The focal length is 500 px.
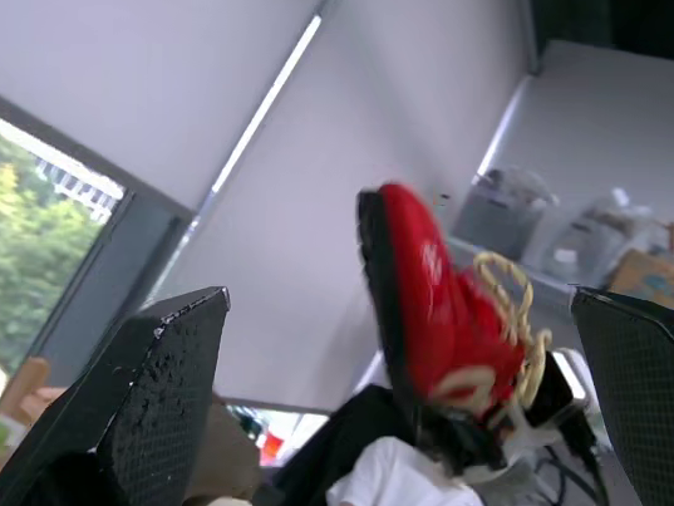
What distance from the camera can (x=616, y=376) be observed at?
86 mm

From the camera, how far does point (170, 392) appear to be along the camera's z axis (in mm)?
74

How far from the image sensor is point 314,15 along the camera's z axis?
4.366ft

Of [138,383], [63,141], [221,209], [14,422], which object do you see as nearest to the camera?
[138,383]

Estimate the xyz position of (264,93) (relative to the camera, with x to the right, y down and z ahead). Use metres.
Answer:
(-0.184, -0.406, 1.283)

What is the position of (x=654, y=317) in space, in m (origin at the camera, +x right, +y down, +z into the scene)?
(0.050, 0.010, 0.075)

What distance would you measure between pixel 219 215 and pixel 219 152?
0.571ft

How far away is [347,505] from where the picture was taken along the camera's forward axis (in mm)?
1205

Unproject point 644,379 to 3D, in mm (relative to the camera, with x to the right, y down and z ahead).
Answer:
(49, 20, 77)

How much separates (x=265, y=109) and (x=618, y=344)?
1.300 metres

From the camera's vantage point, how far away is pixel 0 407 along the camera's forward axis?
57.4 cm

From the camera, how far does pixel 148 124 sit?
3.464ft

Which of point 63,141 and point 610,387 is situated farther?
point 63,141

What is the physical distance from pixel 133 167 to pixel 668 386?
3.676ft

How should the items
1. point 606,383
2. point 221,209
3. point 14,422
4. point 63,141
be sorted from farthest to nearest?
point 221,209 > point 63,141 > point 14,422 > point 606,383

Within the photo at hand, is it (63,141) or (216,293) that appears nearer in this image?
(216,293)

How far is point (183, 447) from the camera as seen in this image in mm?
80

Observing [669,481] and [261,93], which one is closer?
[669,481]

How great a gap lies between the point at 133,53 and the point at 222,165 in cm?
34.7

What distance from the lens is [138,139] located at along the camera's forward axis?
104.9cm

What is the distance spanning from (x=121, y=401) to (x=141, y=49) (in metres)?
1.069

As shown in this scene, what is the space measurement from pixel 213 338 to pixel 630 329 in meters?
0.075

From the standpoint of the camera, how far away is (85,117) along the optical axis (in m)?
0.947
